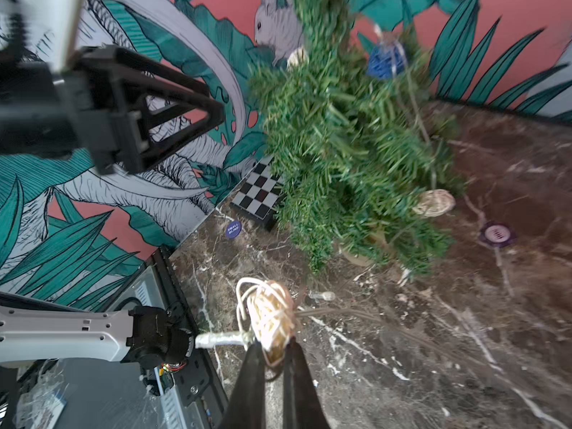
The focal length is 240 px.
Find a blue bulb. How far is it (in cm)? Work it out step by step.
Pixel: (385, 59)
Edges: (386, 41), (388, 79)
Size in the image = √((388 − 386)² + (79 − 41)²) = 38 px
Physical size ≈ 3.2 cm
Depth = focal length × physical size / size in the image = 240 × 3.2 / 38 = 20.2 cm
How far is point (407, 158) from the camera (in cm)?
20.2
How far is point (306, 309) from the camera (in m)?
0.447
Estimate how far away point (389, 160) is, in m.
0.211
